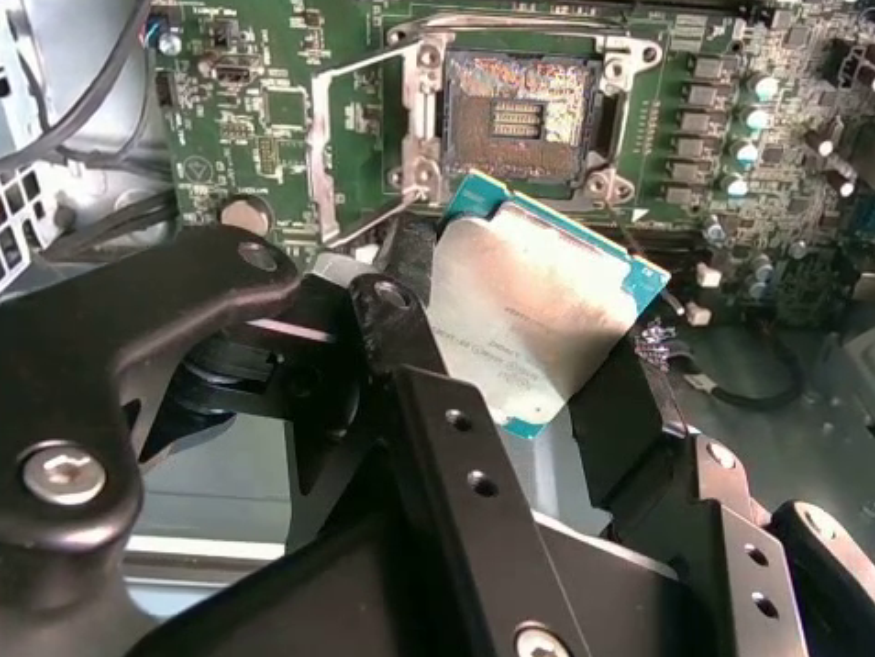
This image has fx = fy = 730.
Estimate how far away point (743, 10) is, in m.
0.261
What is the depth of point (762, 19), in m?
0.251
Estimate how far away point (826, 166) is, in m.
0.296
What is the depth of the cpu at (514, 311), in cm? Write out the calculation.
Actual size ≈ 3.7 cm
Edge pixels: (431, 267), (605, 359)
Size in pixels = sqrt((605 - 431)^2 + (359 - 267)^2) = 197 px
Distance = focal length * actual size / size in pixels = 730 * 3.7 / 197 = 13.7 cm
